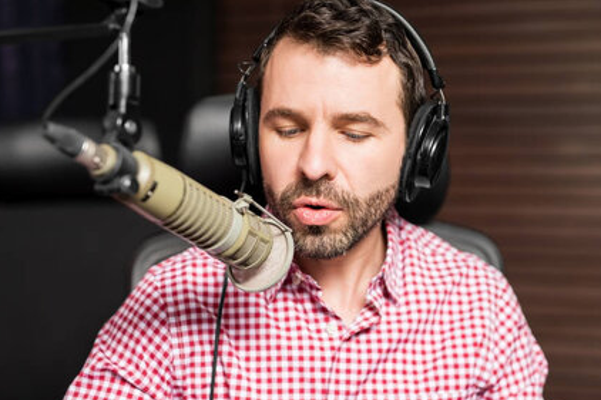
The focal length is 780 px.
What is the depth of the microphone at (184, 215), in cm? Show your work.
Opposite edges: (51, 122), (281, 282)
Actual span across the line of sight ≈ 22.8 cm
Apparent span = √((281 − 51)² + (282 − 122)²) = 280 px
Distance from the camera = focal length × actual span / apparent span = 780 × 22.8 / 280 = 63.5 cm
